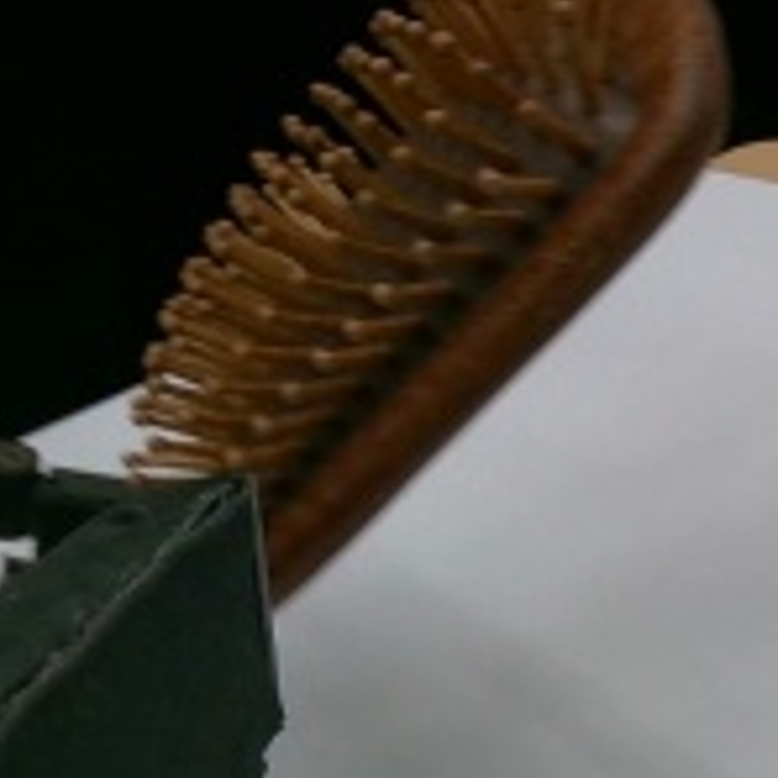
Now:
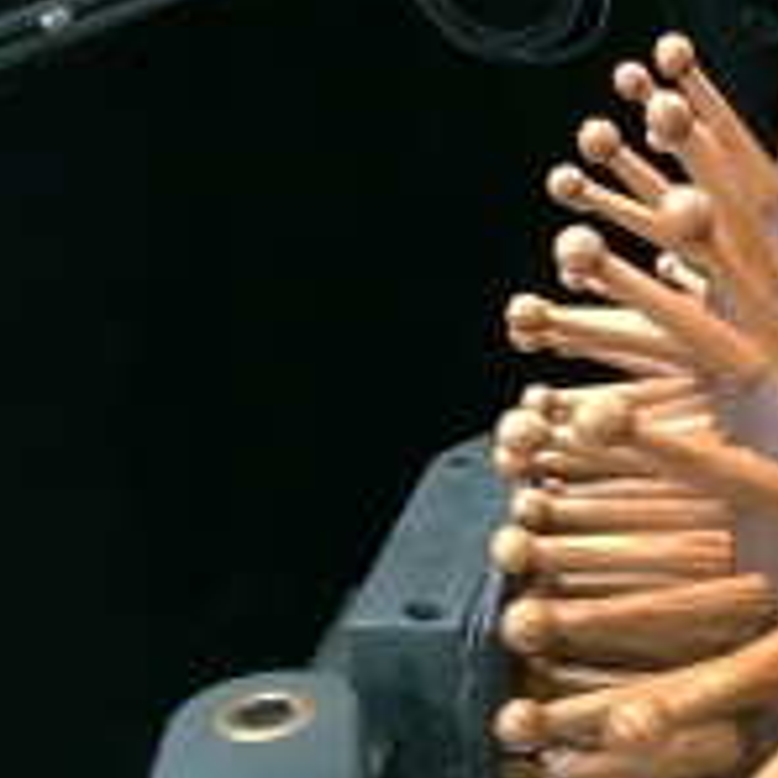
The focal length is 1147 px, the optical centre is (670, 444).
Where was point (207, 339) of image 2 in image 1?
[91, 9]
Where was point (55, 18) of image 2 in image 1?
out of view
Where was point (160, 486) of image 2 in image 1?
[21, 157]
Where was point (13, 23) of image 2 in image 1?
out of view
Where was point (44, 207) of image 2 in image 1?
out of view
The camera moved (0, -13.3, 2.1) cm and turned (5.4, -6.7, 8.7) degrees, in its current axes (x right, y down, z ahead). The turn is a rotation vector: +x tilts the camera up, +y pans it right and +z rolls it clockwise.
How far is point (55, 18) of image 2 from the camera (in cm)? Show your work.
In image 1: out of view, so can't triangulate
Depth by eye ≈ 103.6 cm
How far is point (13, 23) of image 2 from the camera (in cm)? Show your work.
In image 1: out of view, so can't triangulate
Depth by eye ≈ 102.0 cm
